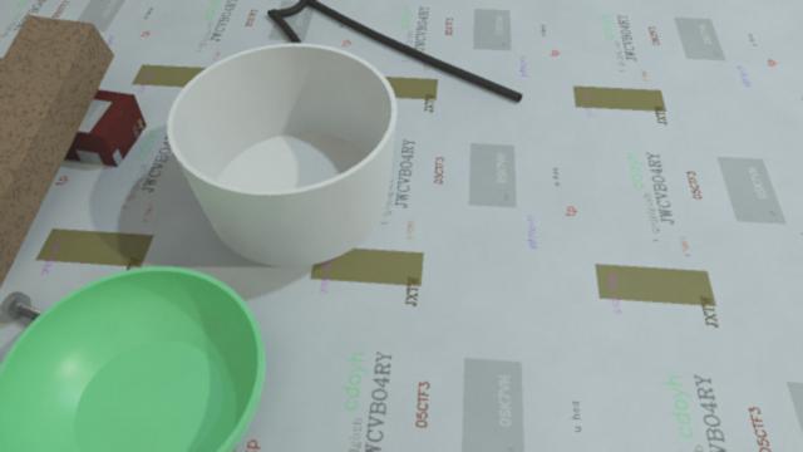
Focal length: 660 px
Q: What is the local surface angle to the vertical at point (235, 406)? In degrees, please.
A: 51
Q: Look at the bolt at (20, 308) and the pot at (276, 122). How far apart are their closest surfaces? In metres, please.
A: 0.091
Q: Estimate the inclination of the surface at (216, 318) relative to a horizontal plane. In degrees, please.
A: 48
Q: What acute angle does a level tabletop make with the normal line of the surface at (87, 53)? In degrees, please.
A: 0
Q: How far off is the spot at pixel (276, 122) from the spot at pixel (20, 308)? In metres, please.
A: 0.183
